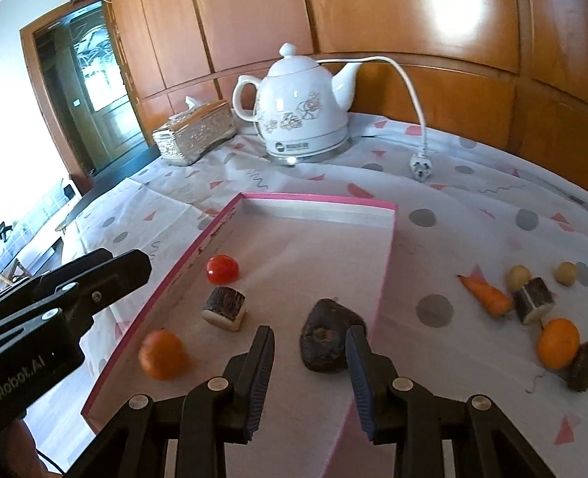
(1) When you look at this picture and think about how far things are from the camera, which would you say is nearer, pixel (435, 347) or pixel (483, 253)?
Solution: Comparing pixel (435, 347) and pixel (483, 253), the smaller distance from the camera belongs to pixel (435, 347).
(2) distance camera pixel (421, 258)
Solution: Pixel (421, 258) lies at roughly 225 millimeters from the camera.
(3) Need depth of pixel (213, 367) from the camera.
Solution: The camera is separated from pixel (213, 367) by 183 millimeters.
